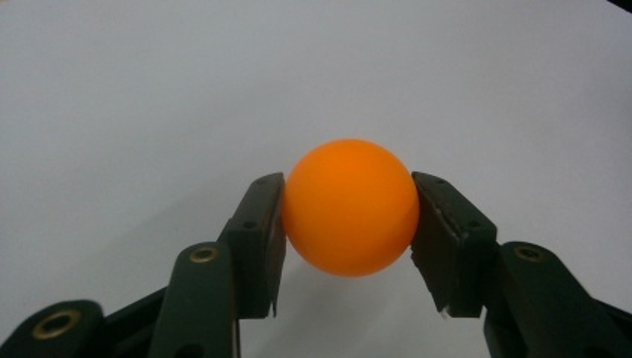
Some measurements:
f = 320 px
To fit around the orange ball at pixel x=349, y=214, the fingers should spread 3.3 centimeters.
